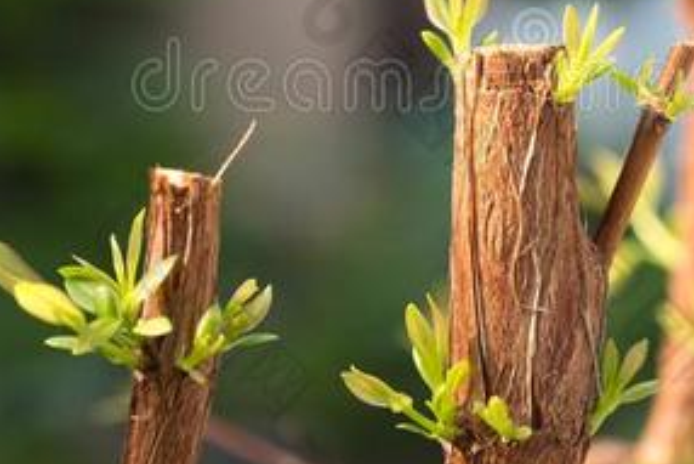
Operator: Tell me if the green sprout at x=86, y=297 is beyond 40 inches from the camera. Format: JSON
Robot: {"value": false}
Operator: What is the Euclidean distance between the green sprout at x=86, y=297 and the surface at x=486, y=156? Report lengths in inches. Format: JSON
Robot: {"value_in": 3.2}
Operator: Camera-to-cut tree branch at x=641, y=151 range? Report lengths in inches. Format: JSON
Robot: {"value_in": 19.8}
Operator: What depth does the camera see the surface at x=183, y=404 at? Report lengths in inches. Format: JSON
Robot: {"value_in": 19.3}
